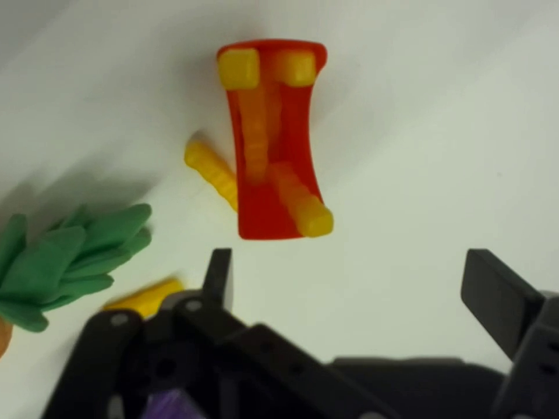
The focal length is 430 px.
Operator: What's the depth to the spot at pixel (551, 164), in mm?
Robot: 257 millimetres
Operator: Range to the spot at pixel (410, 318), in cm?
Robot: 29.2 centimetres
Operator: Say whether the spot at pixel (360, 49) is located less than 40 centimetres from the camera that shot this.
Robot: yes
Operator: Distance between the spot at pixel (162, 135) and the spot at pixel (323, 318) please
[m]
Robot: 0.155 metres
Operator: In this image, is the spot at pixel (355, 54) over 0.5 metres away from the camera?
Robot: no
